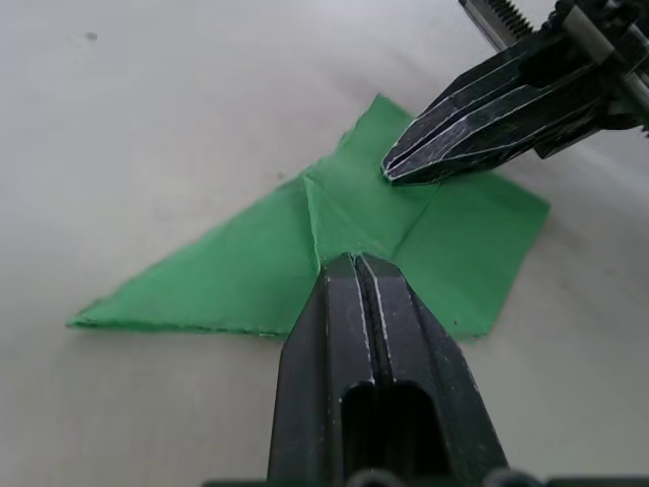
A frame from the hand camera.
<question>what's the real distance the point at (358, 245) to the point at (412, 341)</question>
<answer>My estimate is 5.7 cm.</answer>
<question>Where along the depth axis is the point at (363, 230), counting from the camera?</question>
<answer>Maybe 12.2 cm.</answer>
<question>Order the point at (529, 202) and the point at (356, 233) by distance to the camera: which is closest?</question>
<answer>The point at (356, 233) is the nearer one.</answer>
<question>Distance of the point at (560, 142) from the lens?</question>
<answer>Roughly 13.7 cm from the viewpoint.</answer>
<question>What's the camera depth reading for the point at (358, 245)?</question>
<answer>I'd estimate 11.7 cm.</answer>
<question>How far is the point at (560, 142) from the point at (529, 202)?</question>
<answer>Around 2.6 cm.</answer>
<question>Figure out whether the point at (30, 345) or the point at (412, 341) is nearer the camera.</question>
<answer>It's the point at (412, 341).</answer>
<question>Determine the distance from the point at (363, 230) to the point at (356, 233).</question>
<answer>It comes to 0.3 cm.</answer>
